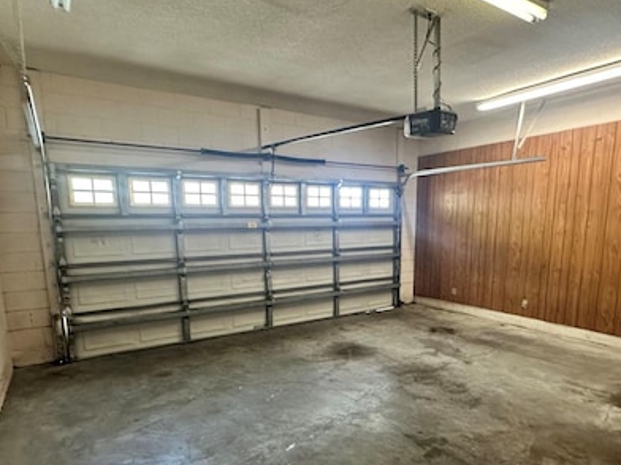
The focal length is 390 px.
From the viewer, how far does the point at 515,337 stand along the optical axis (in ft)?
15.5

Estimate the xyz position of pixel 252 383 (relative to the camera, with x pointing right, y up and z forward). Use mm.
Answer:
(-525, -1403, 3470)

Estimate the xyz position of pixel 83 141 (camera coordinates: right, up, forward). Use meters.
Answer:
(-2.38, 0.91, 4.44)

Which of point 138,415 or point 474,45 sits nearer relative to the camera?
point 138,415

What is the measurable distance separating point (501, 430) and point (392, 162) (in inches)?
192

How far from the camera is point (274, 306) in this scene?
5.54 metres

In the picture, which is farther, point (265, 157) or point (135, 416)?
point (265, 157)

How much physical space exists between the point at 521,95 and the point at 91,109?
4.81 m

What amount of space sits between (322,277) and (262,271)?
1.02 meters

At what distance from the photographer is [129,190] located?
4678mm

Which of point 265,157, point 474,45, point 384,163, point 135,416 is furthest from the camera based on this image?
point 384,163

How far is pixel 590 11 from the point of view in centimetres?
304

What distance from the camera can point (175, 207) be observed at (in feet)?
16.0

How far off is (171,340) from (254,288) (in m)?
1.24

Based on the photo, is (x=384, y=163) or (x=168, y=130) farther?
(x=384, y=163)

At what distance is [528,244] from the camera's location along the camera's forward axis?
5274mm

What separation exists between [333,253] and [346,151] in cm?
158

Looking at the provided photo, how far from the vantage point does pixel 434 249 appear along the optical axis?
21.8 ft

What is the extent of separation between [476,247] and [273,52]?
13.2 ft

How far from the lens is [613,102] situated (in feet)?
15.0

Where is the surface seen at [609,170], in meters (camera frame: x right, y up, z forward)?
(3.46, 0.69, 4.54)

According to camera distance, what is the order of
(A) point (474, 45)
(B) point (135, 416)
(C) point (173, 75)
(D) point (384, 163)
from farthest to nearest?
1. (D) point (384, 163)
2. (C) point (173, 75)
3. (A) point (474, 45)
4. (B) point (135, 416)

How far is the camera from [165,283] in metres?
4.83
